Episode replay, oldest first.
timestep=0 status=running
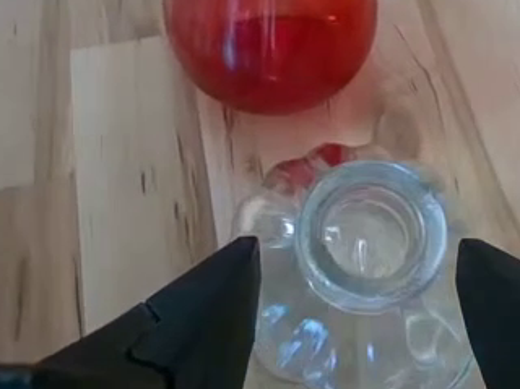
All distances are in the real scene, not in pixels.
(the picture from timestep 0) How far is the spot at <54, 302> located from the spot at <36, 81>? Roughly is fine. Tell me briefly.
Estimated: 0.08m.
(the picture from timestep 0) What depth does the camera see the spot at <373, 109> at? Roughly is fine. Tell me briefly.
0.18m from the camera.
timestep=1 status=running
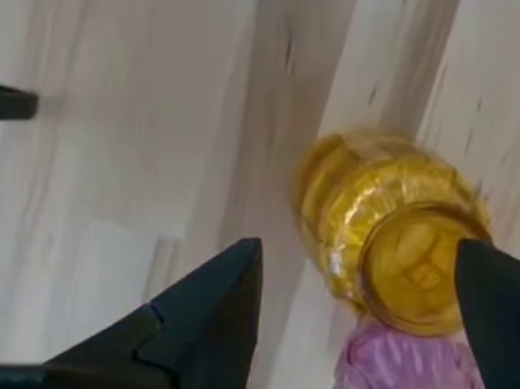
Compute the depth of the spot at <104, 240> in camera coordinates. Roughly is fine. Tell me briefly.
Looks like 0.25m.
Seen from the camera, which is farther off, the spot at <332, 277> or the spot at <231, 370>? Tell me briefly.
Farther: the spot at <332, 277>
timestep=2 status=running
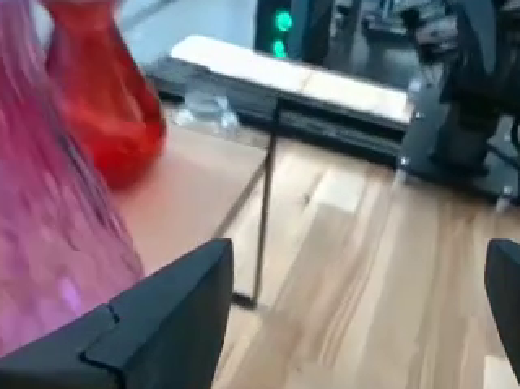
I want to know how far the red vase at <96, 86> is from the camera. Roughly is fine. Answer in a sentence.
It's roughly 0.25m from the lens.
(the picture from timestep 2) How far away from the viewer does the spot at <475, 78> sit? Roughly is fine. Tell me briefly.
Estimated at 0.47m.
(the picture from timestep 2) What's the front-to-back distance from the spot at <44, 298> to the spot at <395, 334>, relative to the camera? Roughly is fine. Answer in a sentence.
Depth difference is 0.22m.
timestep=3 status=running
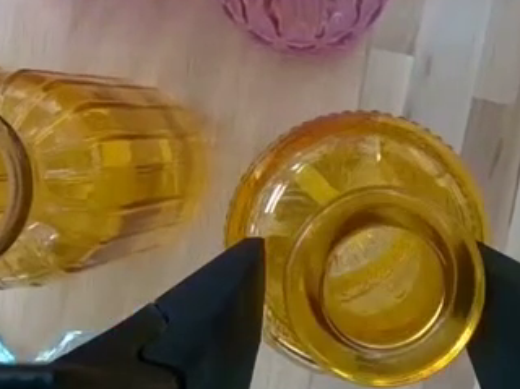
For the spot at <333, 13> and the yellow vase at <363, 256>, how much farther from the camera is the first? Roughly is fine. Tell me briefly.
Approximately 0.07m.
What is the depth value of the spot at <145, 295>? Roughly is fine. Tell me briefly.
0.22m.
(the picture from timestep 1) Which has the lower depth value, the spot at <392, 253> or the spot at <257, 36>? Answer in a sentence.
The spot at <392, 253> is the nearer one.
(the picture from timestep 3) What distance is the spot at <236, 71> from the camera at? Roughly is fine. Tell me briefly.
About 0.21m.
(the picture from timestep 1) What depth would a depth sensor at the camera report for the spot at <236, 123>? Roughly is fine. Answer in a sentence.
It's roughly 0.24m from the lens.
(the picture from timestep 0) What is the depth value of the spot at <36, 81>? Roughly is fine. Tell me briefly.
Estimated at 0.20m.
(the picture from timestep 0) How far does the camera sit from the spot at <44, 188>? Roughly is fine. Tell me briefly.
Maybe 0.19m.
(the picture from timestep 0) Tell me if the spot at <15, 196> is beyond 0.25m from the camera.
No.
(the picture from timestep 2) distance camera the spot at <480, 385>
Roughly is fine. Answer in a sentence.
That's 0.37m.
